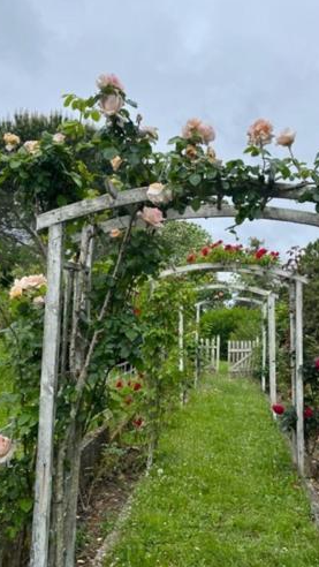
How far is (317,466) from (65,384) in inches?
151

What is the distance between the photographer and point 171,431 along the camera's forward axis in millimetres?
6598

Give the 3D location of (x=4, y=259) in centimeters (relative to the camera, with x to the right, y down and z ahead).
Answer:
(-368, -56, 1357)

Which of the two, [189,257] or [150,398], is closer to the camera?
[150,398]

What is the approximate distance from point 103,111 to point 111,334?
2.94ft

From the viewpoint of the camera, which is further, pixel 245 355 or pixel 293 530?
pixel 245 355

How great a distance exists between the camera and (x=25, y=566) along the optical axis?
9.85 ft

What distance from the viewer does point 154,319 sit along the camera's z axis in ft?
16.6

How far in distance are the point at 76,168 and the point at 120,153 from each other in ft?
1.05

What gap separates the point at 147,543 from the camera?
3533mm

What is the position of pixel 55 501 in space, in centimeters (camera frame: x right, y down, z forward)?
(-42, 89, 235)

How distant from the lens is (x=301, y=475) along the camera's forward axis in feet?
17.0

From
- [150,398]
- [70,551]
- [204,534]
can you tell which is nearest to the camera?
[70,551]

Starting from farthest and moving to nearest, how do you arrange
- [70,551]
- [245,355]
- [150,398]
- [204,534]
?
[245,355] > [150,398] > [204,534] > [70,551]

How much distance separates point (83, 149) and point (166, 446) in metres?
4.15

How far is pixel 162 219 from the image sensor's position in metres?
2.27

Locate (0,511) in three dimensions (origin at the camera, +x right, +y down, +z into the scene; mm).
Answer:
(-632, 904, 2296)

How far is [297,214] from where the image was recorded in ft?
7.57

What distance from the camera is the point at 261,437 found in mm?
6582

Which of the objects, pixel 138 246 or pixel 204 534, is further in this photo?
pixel 204 534

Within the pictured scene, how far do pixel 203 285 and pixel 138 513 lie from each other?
215 inches

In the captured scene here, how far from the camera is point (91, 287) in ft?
8.29

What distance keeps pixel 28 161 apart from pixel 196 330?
19.2 feet
